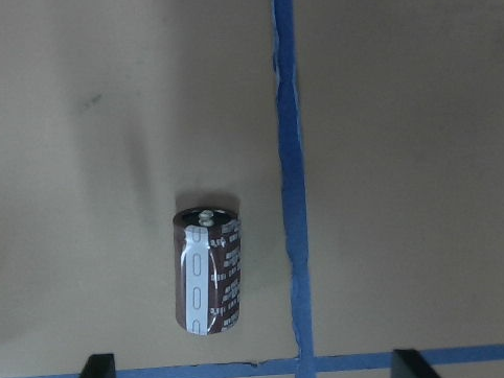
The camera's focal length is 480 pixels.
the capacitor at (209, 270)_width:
1.1 in.
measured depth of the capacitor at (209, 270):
8.1 in.
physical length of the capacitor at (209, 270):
2.2 in.
